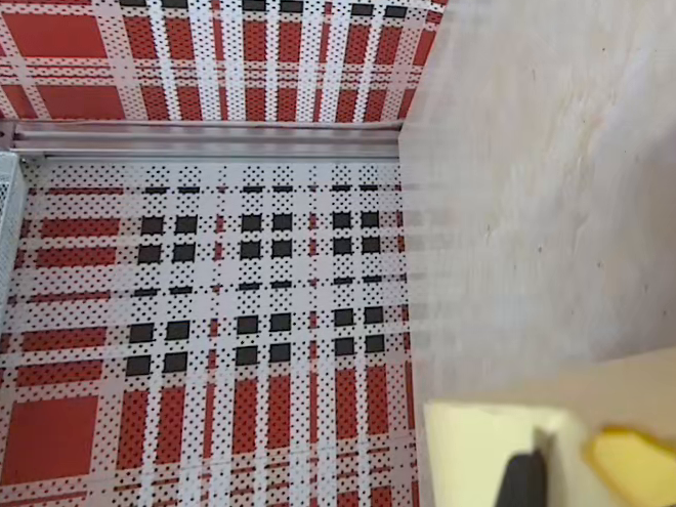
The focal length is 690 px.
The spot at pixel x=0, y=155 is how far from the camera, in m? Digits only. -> 0.791
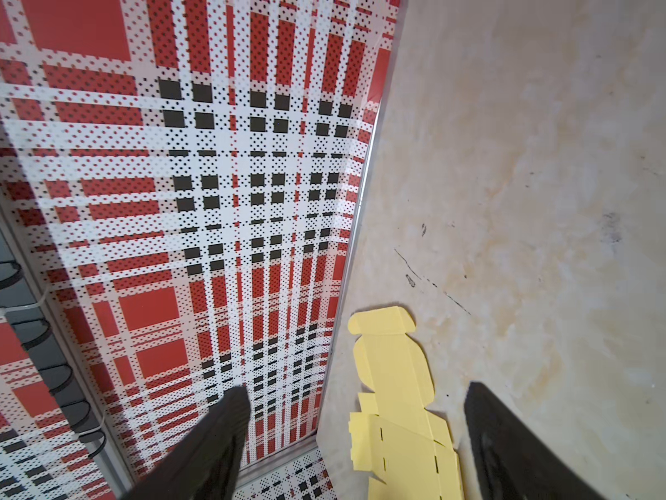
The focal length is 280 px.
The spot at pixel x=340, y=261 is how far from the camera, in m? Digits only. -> 0.623
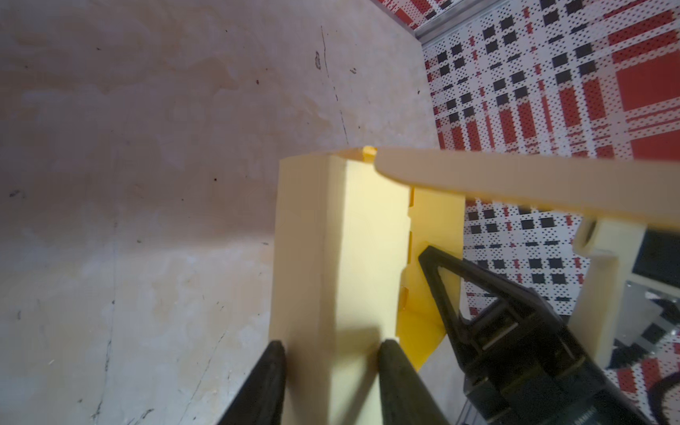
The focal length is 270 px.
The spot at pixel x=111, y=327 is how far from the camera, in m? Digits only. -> 0.154
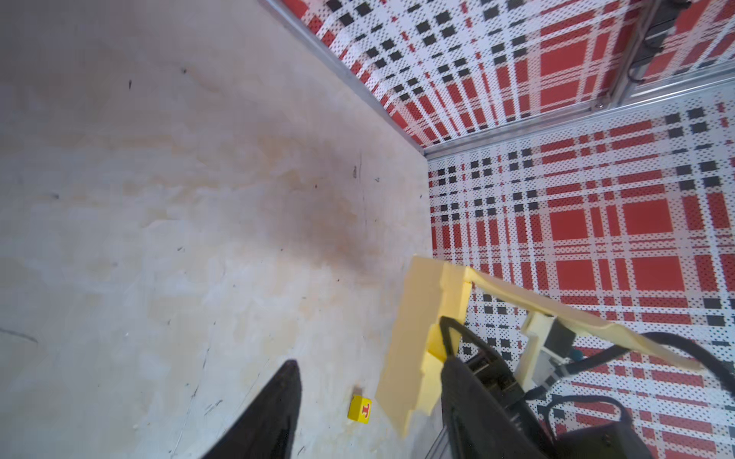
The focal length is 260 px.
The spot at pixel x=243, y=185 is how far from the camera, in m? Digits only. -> 0.279
